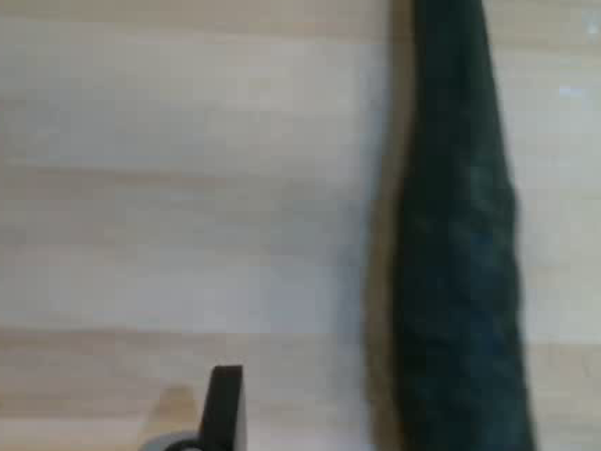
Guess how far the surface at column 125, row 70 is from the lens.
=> Roughly 261 mm.
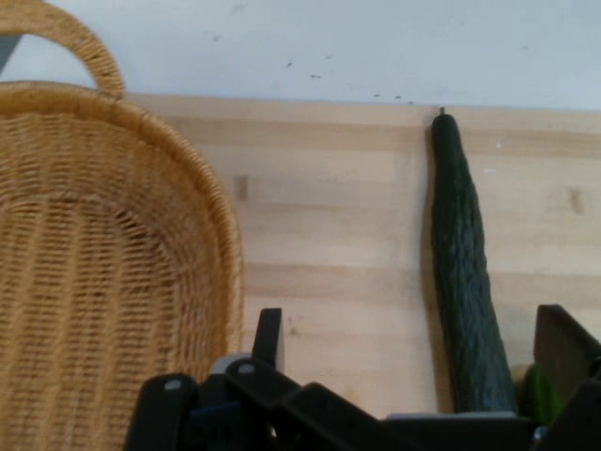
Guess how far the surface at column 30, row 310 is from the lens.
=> Roughly 375 mm.
